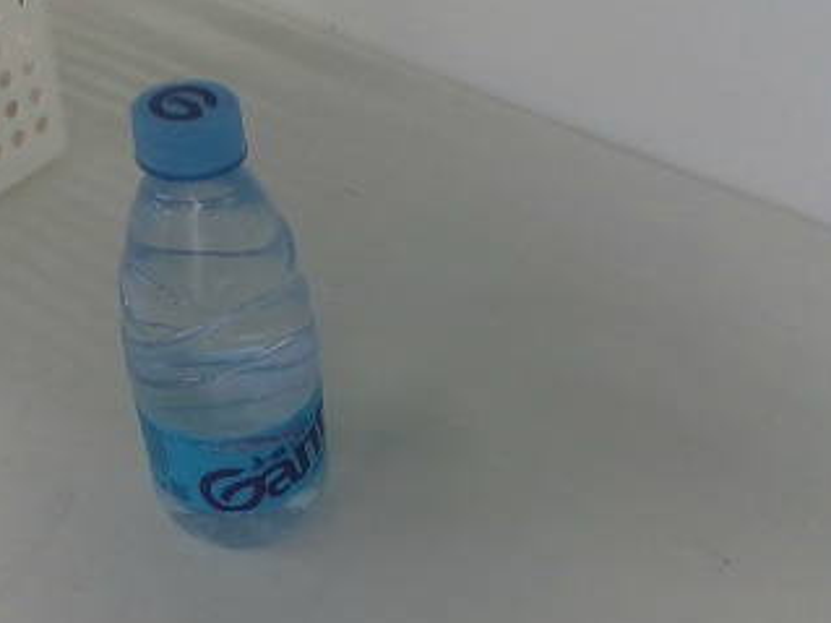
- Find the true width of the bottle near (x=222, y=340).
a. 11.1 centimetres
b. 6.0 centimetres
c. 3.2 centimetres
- b. 6.0 centimetres
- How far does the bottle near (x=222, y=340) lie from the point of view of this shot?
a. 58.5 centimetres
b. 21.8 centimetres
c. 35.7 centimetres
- c. 35.7 centimetres
